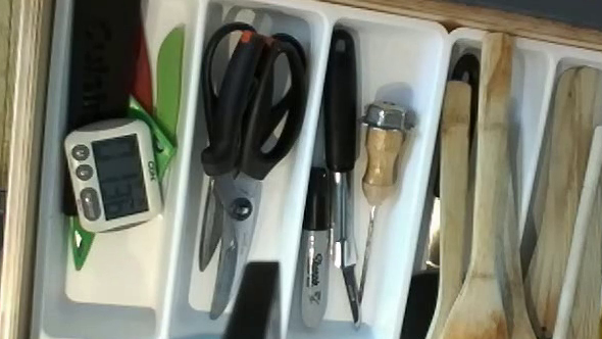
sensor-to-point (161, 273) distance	607 millimeters
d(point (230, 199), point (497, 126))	215 millimeters
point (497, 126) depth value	574 millimeters
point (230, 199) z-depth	590 millimeters
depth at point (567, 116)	624 millimeters
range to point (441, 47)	578 millimeters
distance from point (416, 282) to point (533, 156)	141 millimeters
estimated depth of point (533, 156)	607 millimeters
